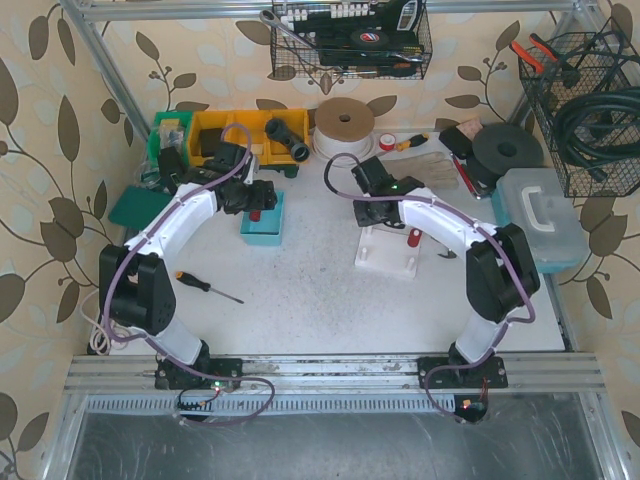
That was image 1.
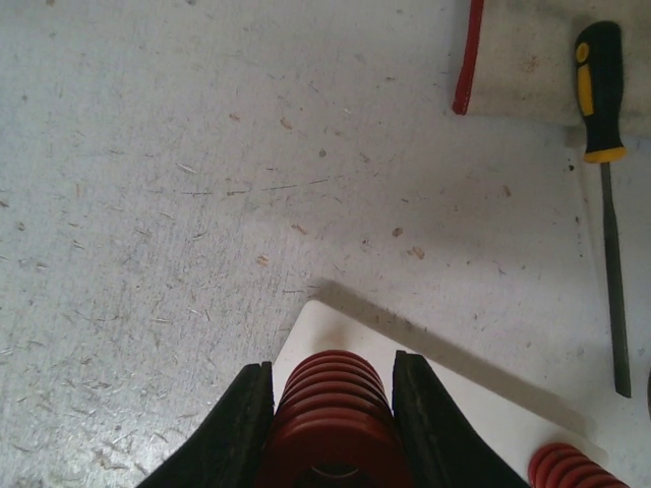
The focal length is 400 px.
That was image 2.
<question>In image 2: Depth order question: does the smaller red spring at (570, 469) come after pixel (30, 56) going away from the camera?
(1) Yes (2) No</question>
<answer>(2)</answer>
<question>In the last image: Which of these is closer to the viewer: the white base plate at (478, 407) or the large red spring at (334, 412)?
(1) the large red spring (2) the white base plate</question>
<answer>(1)</answer>
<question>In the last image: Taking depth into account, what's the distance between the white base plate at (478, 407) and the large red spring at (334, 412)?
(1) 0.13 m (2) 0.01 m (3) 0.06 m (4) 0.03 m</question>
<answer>(1)</answer>
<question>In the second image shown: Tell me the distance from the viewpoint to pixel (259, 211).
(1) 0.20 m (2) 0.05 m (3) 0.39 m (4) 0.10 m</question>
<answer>(1)</answer>
